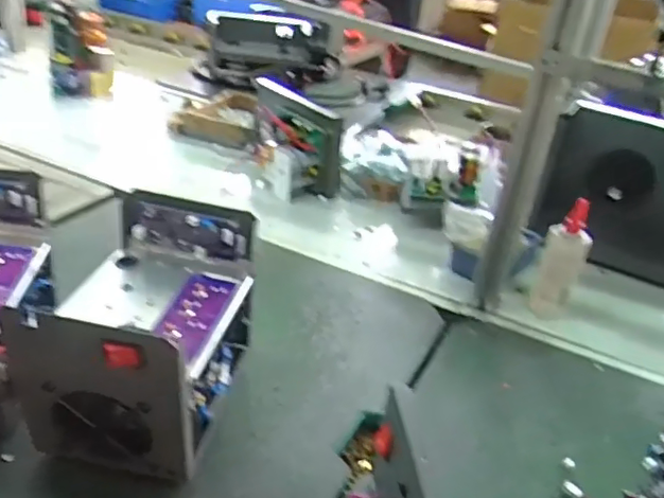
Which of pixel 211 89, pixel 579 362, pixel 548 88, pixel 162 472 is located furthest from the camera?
pixel 211 89

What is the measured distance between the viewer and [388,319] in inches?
33.27

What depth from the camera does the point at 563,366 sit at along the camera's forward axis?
793 mm

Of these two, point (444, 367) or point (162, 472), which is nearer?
point (162, 472)

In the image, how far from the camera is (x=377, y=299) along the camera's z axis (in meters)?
0.88

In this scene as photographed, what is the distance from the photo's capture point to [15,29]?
171.0 centimetres

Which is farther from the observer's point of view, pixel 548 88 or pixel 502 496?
pixel 548 88

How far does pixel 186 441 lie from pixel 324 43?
136.8 centimetres

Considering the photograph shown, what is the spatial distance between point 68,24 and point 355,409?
114.0cm

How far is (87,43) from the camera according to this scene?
4.839ft

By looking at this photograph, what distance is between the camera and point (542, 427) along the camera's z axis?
704 mm

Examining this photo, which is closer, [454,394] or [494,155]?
[454,394]

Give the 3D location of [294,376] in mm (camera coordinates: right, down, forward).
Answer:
(-44, 150, 736)

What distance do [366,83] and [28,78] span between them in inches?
34.81

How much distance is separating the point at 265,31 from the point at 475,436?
126.8cm

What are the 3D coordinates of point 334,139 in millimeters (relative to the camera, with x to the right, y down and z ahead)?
(5, -190, 1085)

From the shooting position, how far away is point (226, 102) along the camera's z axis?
1.44 m

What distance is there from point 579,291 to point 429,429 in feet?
1.50

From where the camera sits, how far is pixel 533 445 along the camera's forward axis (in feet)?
2.24

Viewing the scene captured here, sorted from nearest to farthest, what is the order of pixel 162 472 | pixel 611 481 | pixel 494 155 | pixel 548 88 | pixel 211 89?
pixel 162 472
pixel 611 481
pixel 548 88
pixel 494 155
pixel 211 89

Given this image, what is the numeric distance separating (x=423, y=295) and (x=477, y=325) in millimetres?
102

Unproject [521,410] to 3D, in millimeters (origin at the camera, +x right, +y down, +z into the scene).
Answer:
(218, 187, 724)

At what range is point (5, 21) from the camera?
1.68 m
